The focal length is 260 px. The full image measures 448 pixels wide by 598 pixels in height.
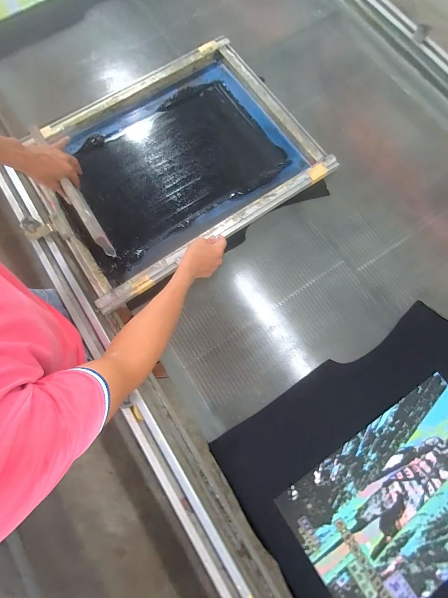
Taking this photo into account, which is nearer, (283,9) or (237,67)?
(237,67)

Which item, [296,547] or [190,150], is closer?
[296,547]

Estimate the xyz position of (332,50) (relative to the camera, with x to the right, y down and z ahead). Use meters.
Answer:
(0.327, -0.749, 0.773)

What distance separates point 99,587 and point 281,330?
138.7 cm

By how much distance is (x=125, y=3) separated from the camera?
2.580 ft

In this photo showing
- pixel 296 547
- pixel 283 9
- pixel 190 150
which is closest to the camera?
pixel 296 547

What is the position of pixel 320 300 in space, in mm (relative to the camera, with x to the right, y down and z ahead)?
(248, 3, 659)

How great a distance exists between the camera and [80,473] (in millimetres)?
1194

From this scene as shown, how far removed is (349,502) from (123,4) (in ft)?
4.856

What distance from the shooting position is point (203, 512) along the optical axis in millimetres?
551

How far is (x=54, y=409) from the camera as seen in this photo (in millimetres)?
223

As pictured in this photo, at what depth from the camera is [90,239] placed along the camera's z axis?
657 millimetres

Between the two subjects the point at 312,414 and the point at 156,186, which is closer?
the point at 312,414

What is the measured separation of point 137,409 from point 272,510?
0.369m

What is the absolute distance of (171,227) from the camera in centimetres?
69.6

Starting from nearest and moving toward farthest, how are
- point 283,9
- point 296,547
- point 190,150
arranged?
point 296,547 → point 190,150 → point 283,9

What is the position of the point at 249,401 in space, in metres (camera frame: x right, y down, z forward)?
(0.060, 0.241, 0.606)

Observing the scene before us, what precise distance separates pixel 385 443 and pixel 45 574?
1.447 meters

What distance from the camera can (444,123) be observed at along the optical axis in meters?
0.726

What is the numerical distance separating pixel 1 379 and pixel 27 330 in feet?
0.218

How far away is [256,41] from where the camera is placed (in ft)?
2.641

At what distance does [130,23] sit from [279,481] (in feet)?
4.447

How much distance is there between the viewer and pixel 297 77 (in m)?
0.844
